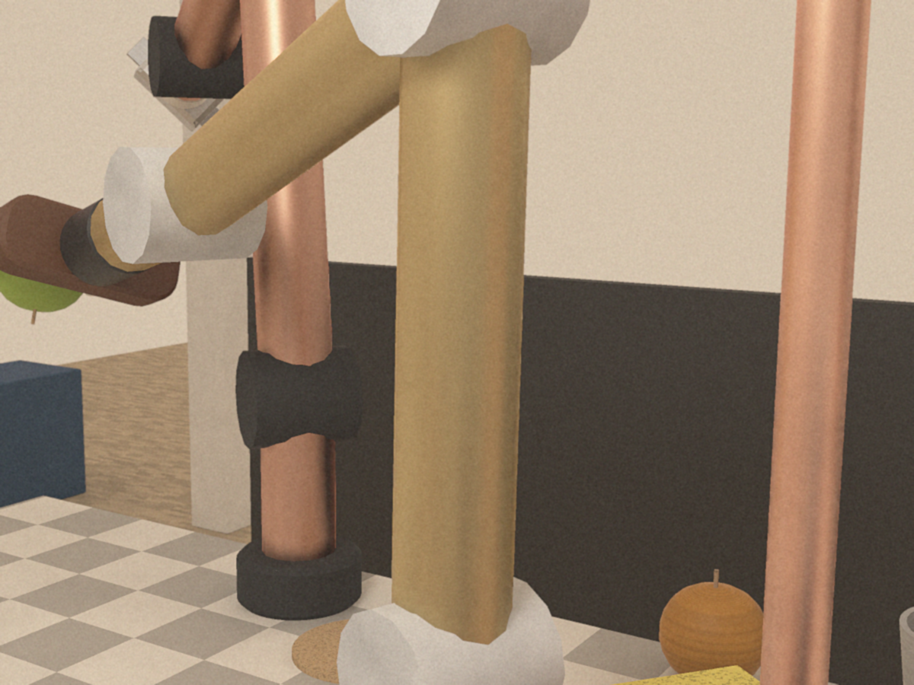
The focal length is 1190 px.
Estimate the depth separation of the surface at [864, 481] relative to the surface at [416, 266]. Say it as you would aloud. Fifty centimetres
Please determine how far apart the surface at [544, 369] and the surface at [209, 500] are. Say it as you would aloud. Two hundred thirty-four centimetres
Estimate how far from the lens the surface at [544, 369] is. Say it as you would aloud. One hundred seven centimetres
